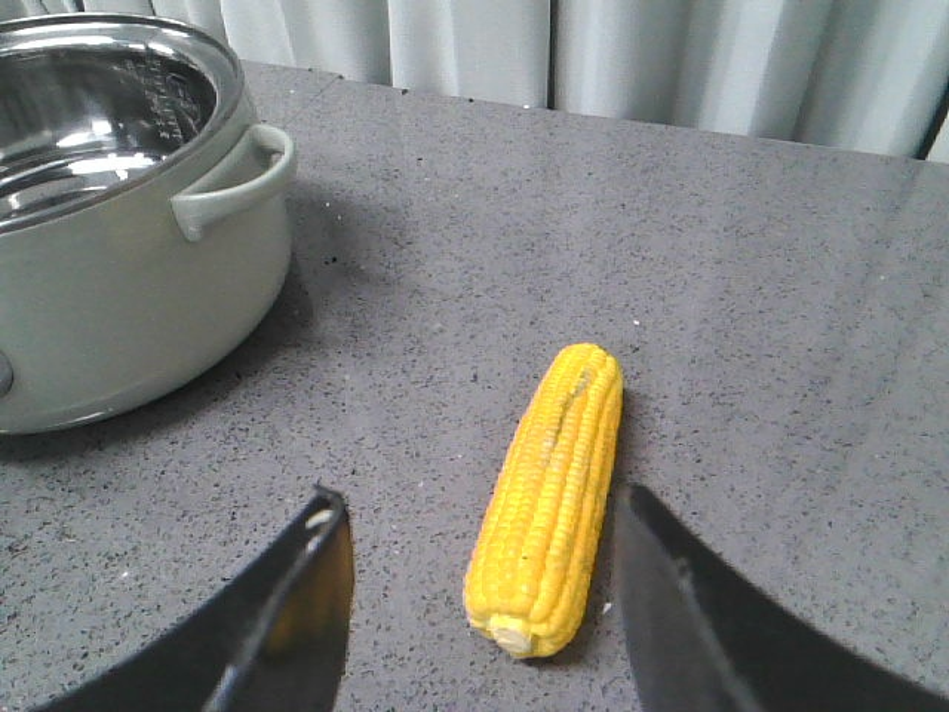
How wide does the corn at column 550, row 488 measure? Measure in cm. 5
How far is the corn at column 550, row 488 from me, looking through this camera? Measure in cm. 30
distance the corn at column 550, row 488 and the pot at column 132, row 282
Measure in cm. 21
